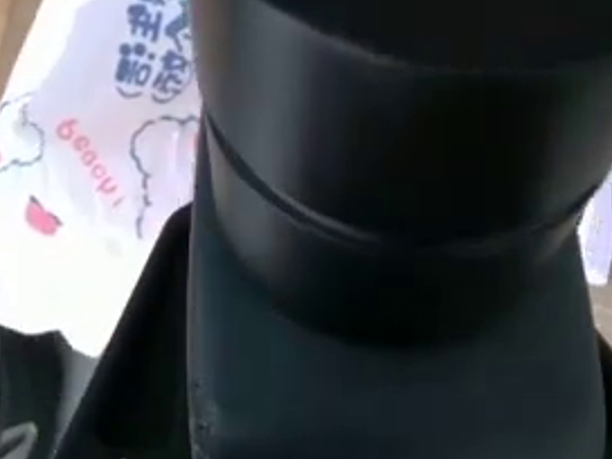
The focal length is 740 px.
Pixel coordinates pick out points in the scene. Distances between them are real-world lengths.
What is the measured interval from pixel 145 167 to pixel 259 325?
0.502m

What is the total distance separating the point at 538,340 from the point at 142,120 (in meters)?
0.500

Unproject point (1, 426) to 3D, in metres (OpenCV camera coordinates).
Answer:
(-0.649, 0.418, 1.524)

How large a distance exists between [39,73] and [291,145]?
0.452 meters

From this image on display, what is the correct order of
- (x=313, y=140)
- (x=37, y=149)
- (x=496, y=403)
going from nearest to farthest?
(x=313, y=140), (x=496, y=403), (x=37, y=149)

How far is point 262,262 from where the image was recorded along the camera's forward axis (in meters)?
0.067

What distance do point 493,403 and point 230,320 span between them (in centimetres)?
2.7

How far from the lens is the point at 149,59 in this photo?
1.705 ft

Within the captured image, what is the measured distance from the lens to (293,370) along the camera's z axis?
71 mm

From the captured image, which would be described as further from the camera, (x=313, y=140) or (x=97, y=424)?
(x=97, y=424)

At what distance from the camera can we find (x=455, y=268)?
6.0cm

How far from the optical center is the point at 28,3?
0.757 metres

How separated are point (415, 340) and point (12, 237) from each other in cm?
43.1

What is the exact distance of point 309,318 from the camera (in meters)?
0.070

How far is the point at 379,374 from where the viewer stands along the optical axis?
7.1cm

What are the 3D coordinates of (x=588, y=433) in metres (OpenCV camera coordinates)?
(0.027, 0.019, 0.071)

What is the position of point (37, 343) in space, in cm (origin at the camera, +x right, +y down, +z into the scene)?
(-59.8, 25.2, 160.7)

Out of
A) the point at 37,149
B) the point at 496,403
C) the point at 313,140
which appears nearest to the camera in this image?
the point at 313,140

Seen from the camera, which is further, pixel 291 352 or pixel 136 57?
pixel 136 57

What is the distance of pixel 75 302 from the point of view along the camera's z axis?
1.316ft

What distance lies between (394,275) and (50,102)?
46.8cm

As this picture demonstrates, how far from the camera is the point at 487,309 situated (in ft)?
0.226
